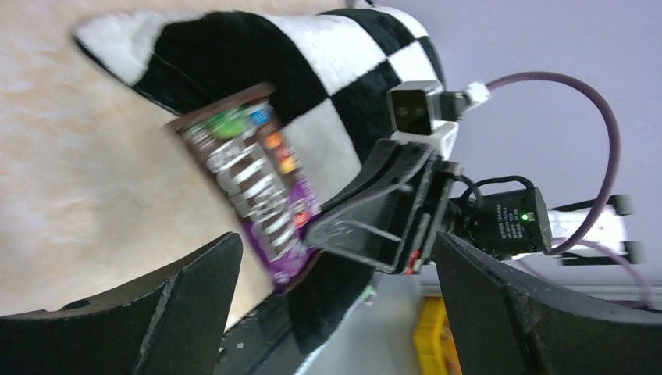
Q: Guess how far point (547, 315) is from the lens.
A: about 2.6 inches
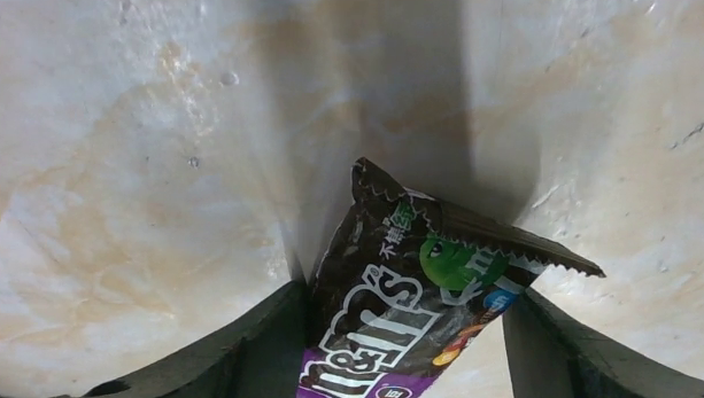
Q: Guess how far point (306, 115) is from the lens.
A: about 4.4 inches
